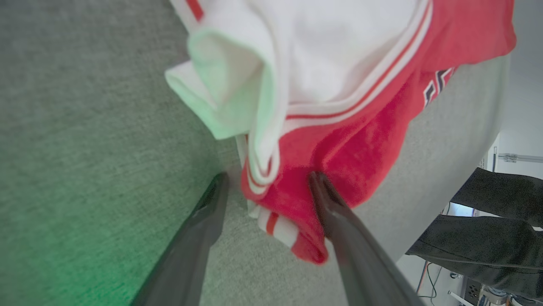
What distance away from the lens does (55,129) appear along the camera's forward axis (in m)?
0.06

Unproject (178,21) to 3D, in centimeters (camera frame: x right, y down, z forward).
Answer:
(-3.2, -4.4, 7.3)

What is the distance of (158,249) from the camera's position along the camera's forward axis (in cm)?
8.0

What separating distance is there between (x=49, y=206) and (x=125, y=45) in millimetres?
56

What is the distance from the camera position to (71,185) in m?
0.06

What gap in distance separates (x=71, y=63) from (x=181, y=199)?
56 mm

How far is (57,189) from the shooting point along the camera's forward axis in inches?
2.46

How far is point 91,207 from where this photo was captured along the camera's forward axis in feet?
0.22

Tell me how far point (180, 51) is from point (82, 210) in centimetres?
6.3

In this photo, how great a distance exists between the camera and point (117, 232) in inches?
2.86

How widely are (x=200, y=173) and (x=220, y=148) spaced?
1.3cm

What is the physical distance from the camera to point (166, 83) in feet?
0.24

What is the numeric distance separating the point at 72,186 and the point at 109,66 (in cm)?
4.0

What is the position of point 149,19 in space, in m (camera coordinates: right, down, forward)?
(-0.041, -0.042, 0.069)

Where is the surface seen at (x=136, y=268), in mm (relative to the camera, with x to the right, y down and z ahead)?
(-52, 48, 78)

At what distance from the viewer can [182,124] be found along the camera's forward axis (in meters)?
0.08

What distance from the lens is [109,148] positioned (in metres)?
0.07
